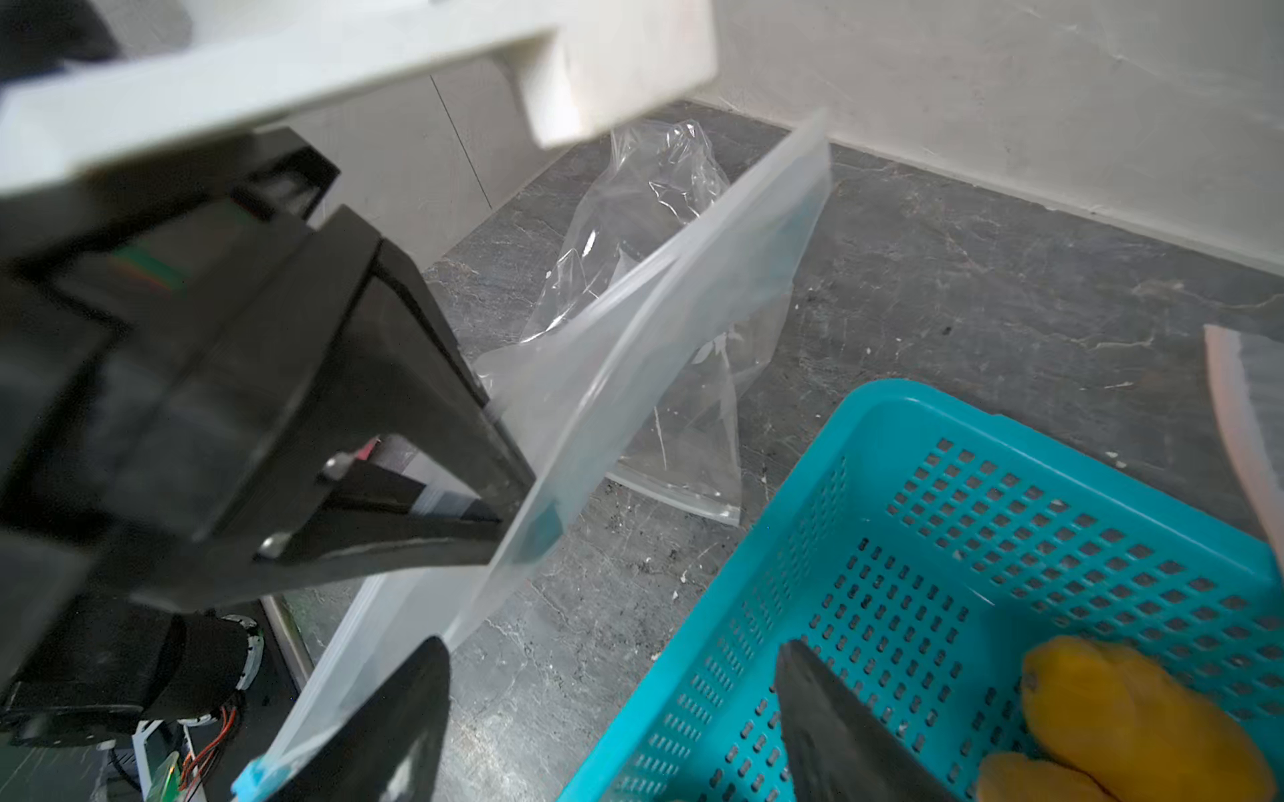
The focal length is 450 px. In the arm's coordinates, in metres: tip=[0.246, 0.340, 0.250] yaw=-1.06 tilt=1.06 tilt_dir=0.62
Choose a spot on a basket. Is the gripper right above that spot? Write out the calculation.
Basket: pixel (943, 541)
Where the gripper would land: (674, 694)
Gap right in the picture ~ 0.166 m
Gap up in the picture ~ 0.080 m
Picture right, in the arm's axes = (cos(yaw), sin(yaw)) = (cos(-1.06), sin(-1.06)) = (0.489, -0.872)
Picture up, in the arm's axes = (-sin(yaw), cos(yaw)) = (0.872, 0.489)
Move = gap right * picture right + gap up * picture up = 0.166 * (0.489, -0.872) + 0.080 * (0.872, 0.489) = (0.151, -0.106) m
Target = tip + move = (0.246, 0.340) + (0.151, -0.106) = (0.397, 0.234) m
Length of the move = sqrt(0.151**2 + (-0.106)**2) = 0.184 m
Lined up (within 0.02 m)? 0.184 >= 0.02, so no
